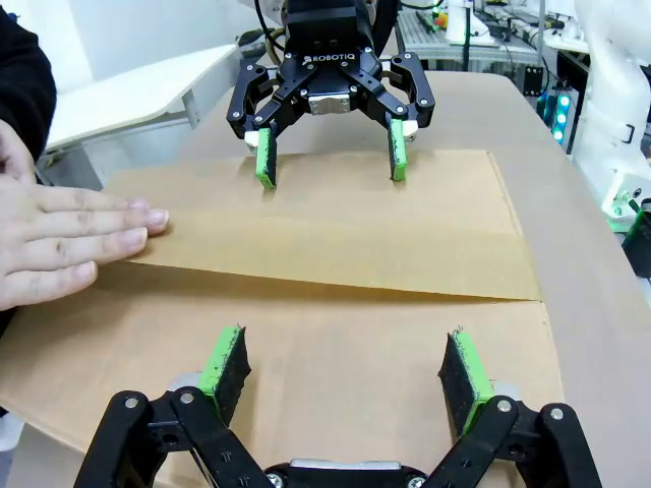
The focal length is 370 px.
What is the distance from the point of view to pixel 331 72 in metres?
0.265

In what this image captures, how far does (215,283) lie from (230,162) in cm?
12.5

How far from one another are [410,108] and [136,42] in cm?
207.9

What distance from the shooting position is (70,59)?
1.318m

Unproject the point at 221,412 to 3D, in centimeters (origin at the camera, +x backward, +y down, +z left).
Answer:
(-10.4, 5.1, 3.3)

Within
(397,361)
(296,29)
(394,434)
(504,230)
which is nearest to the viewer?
(394,434)

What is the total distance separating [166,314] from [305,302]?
0.269 feet

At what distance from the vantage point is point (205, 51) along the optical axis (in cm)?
112.1

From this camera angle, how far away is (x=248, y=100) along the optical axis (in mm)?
264

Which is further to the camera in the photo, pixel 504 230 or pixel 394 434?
pixel 504 230

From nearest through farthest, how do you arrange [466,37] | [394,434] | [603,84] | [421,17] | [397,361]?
[394,434]
[397,361]
[603,84]
[466,37]
[421,17]

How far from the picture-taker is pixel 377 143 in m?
0.491

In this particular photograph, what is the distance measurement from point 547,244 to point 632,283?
10.2 centimetres

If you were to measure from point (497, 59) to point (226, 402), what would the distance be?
5.352 ft

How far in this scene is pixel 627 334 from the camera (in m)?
0.238

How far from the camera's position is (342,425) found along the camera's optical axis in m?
0.135

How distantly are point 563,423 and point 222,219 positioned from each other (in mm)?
207

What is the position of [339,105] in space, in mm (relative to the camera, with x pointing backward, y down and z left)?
(-266, -109, -10)

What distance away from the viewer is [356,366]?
15.2cm

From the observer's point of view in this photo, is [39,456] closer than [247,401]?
No

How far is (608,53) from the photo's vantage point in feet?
1.239

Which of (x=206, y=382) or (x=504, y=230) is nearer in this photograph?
(x=206, y=382)

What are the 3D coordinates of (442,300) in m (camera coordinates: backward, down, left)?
(-0.178, 0.026, -0.059)
